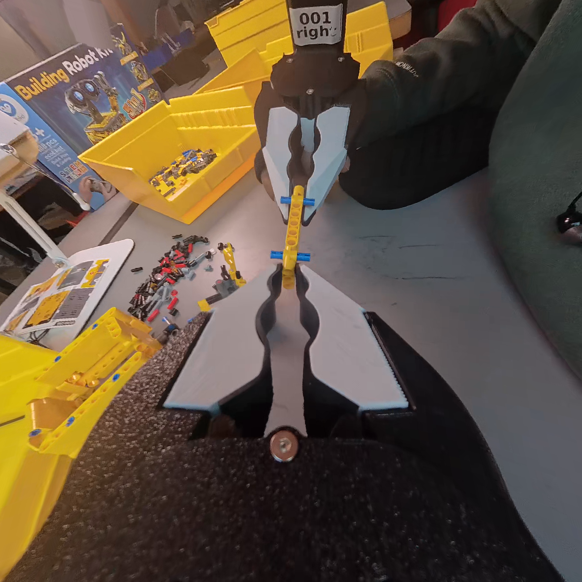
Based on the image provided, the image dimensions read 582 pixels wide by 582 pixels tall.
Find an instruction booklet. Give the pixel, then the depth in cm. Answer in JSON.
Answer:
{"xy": [63, 289], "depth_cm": 36.6}

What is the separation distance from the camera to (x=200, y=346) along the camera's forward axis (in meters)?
0.08

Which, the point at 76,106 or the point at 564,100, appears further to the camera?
the point at 76,106

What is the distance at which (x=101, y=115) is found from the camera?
0.52 m

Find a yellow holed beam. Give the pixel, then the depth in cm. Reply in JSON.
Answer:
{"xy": [292, 233], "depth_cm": 15.1}

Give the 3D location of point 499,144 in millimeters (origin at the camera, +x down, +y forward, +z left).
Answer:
(-113, 188, -161)

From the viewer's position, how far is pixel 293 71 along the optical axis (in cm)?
20.5

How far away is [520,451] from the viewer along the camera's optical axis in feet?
0.43

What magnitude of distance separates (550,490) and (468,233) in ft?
0.59

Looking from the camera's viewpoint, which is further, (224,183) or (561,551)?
(224,183)

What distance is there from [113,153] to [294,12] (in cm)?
47.7

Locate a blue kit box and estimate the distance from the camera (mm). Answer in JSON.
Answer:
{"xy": [78, 104], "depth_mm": 486}

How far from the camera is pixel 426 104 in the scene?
0.858ft

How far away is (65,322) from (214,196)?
0.886 feet

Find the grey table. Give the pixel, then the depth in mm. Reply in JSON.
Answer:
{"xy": [409, 252], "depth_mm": 225}

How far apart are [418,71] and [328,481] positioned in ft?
1.14

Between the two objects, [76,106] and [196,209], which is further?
[76,106]

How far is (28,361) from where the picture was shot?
8.12 inches

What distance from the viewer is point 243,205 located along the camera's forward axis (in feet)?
1.21

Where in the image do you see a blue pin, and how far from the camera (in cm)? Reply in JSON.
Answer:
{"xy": [274, 255], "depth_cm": 14.6}

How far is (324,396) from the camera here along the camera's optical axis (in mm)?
70

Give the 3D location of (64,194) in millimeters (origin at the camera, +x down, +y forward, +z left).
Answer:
(-765, 1942, 1804)
